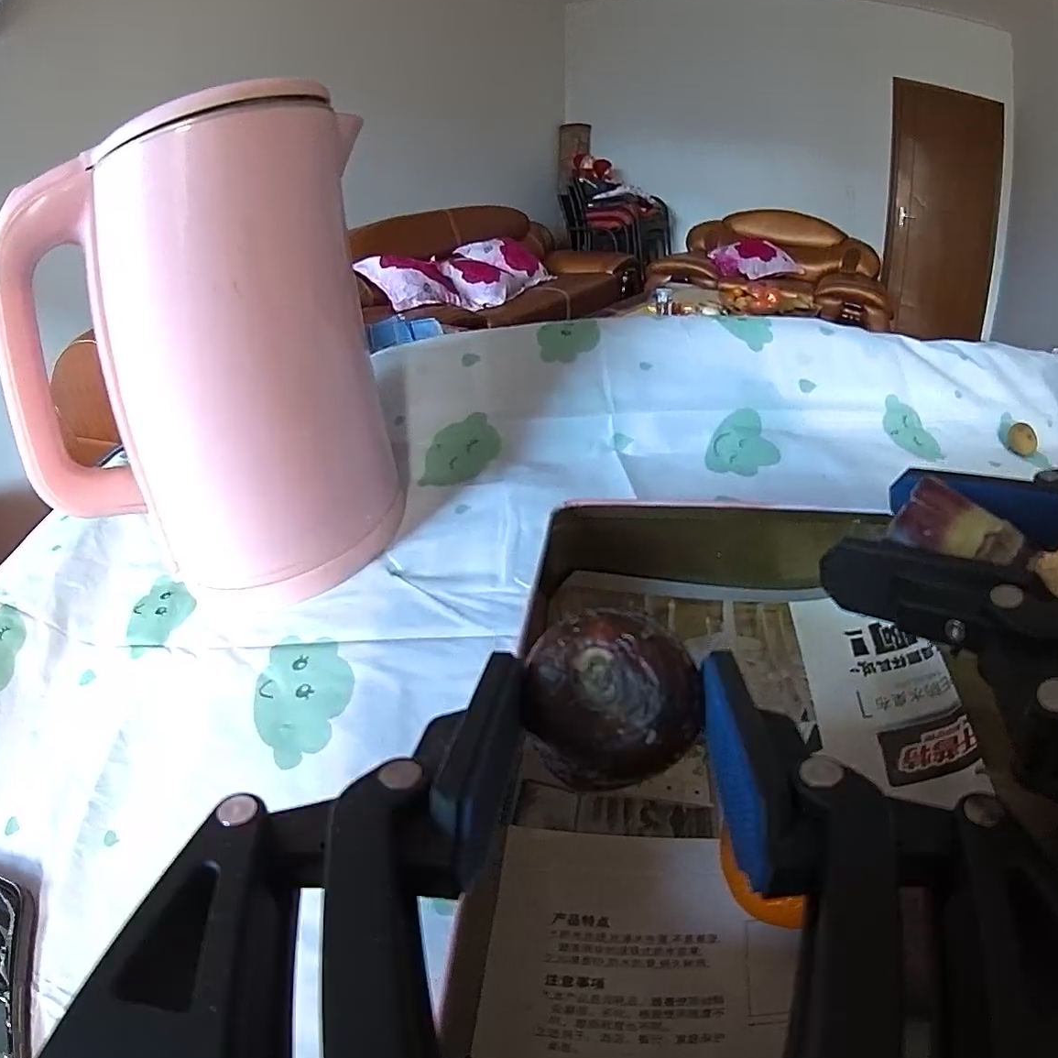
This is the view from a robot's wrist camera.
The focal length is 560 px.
If the small orange @ [787, 910] should be pushed toward the dark fruit @ [614, 691], do the fingers go on its left or right side in the camera image?

Right.

If the image were flipped only top to bottom, which side of the dark fruit @ [614, 691] would the small orange @ [787, 910] be on, left or right?

Right.

